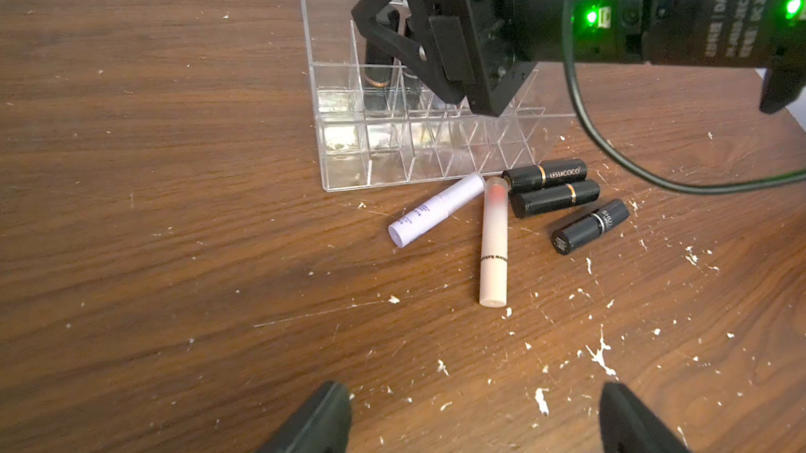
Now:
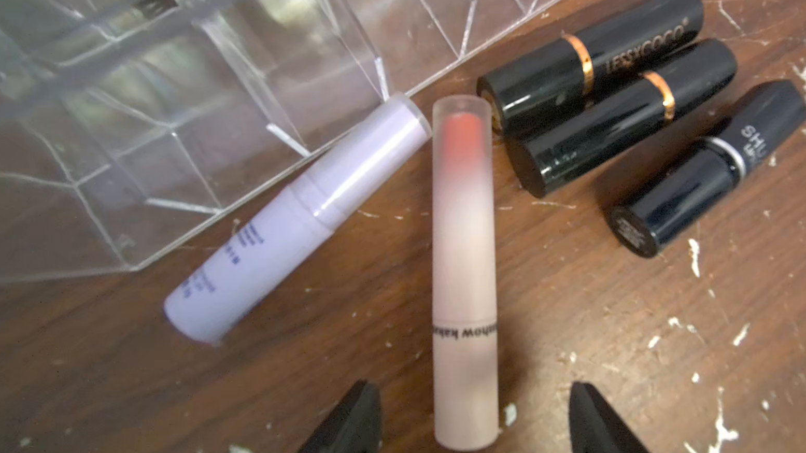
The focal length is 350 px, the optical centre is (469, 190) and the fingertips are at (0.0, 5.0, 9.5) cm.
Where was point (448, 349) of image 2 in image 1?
[489, 262]
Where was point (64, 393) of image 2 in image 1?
[329, 258]
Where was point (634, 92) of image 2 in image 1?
[561, 188]
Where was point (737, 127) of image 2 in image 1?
[601, 211]
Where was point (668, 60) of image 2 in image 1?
[575, 182]
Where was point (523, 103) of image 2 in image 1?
[519, 182]
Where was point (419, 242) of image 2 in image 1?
[474, 232]
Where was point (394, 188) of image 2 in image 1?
[466, 209]
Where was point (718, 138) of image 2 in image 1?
[595, 213]
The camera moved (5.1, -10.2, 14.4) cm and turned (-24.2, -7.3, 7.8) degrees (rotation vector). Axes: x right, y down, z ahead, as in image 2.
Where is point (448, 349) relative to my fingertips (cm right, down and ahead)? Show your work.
In image 1: (489, 262)
Lens distortion: small
With the camera's turn undone = (489, 262) rotated by (24.2, 7.3, -7.8) degrees = (535, 105)
Disparity in y = 105 - 349 = -244 px
Pixels from centre = 105 - 190 = -85 px
Depth = (focal length * move down - pixels from centre * move ahead) / disparity = (350 * (-10.2) - (-85) * 14.4) / (-244) = (-3570 - (-1224)) / (-244) = -2346 / (-244) = 9.6 cm
Right of the camera: about -0.6 cm
Down from the camera: about 4.1 cm
From the fingertips = (right, down, depth) - fingertips = (-0.6, 4.1, 9.6) - (0.0, 5.0, 9.5) = (-0.6, -0.9, 0.1) cm
Between the fingers? maybe
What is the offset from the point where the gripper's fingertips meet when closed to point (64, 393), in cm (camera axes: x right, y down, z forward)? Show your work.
In image 1: (329, 258)
Lens distortion: small
With the camera's turn undone = (329, 258) rotated by (24.2, 7.3, -7.8) degrees = (379, 123)
Disparity in x = 379 - 64 = 315 px
Pixels from centre = 379 - 469 = -90 px
Depth = (focal length * move right - pixels from centre * move ahead) / disparity = (350 * 5.1 - (-90) * 14.4) / 315 = (1785 - (-1296)) / 315 = 3081 / 315 = 9.8 cm
Right of the camera: about -11.5 cm
Down from the camera: about 5.3 cm
From the fingertips = (right, down, depth) - fingertips = (-11.5, 5.3, 9.8) - (0.0, 5.0, 9.5) = (-11.5, 0.3, 0.3) cm
Between the fingers? no
